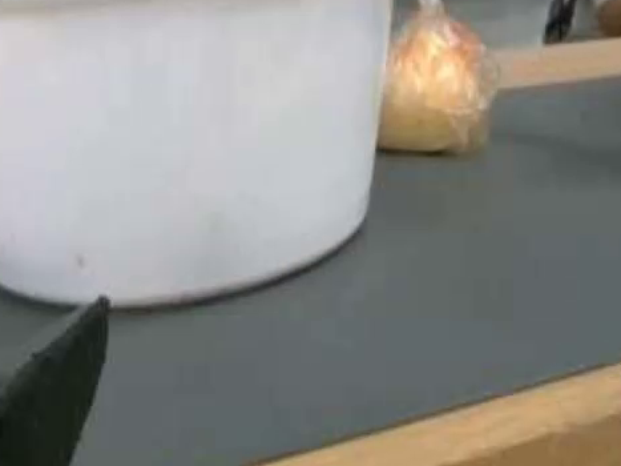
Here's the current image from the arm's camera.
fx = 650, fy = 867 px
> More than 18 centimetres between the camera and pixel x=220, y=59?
yes
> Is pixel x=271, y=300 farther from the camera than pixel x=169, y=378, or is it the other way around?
pixel x=271, y=300
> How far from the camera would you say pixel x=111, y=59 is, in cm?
21.9 centimetres
